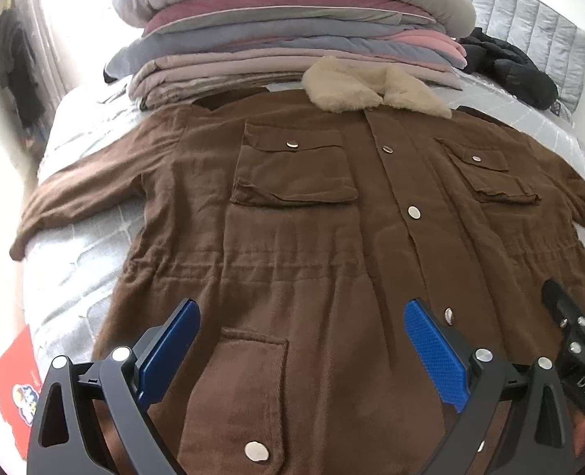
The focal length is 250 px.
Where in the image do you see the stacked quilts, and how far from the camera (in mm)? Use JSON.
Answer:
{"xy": [294, 29], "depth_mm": 422}

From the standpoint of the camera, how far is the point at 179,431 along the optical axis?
0.386 feet

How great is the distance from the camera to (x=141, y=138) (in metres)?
0.317

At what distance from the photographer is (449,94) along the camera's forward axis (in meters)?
0.484

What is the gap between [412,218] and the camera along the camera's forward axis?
0.231 metres

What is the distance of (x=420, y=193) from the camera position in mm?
252

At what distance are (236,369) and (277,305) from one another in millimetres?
56

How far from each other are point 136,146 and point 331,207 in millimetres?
300

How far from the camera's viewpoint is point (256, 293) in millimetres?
187

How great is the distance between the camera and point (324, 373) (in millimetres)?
137

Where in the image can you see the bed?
(70, 257)

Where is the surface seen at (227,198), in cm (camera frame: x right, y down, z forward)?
(-6.6, -3.9, 25.1)

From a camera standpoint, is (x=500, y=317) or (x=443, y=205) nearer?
(x=500, y=317)

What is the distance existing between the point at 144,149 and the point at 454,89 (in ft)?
2.454

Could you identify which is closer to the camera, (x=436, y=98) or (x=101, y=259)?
(x=101, y=259)

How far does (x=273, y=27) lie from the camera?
0.411 m

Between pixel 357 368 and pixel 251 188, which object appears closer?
pixel 357 368

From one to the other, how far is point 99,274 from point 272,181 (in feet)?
0.695

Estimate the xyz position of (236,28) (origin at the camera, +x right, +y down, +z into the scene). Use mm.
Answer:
(-126, -447, 401)
